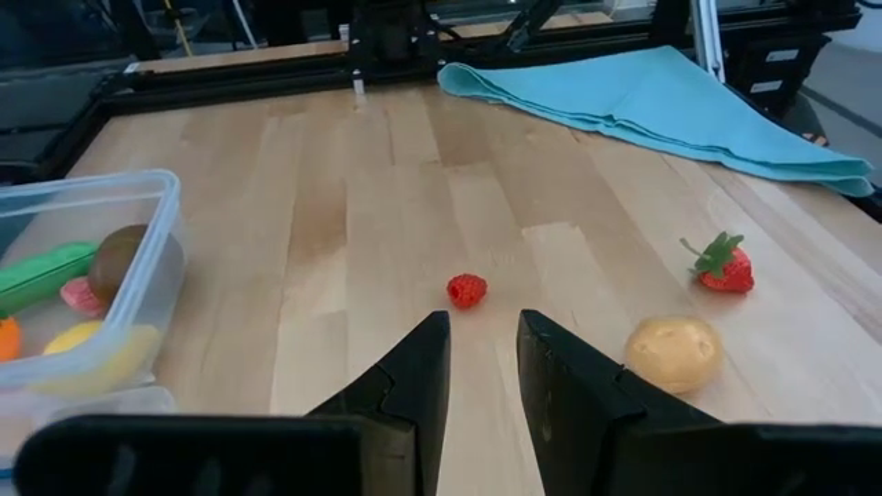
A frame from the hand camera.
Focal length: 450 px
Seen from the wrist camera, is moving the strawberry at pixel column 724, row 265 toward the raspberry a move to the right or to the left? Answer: Left.
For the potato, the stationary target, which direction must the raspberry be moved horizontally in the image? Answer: Right.
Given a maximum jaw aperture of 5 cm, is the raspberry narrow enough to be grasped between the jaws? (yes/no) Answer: Yes.
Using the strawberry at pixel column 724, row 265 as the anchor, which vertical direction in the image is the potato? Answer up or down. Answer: Down.
